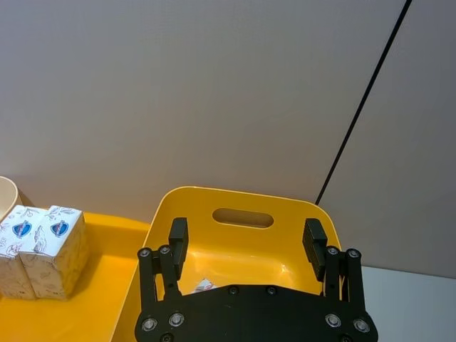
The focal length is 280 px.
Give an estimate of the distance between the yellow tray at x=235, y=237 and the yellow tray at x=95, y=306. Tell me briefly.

Straight line: 7.6 in.

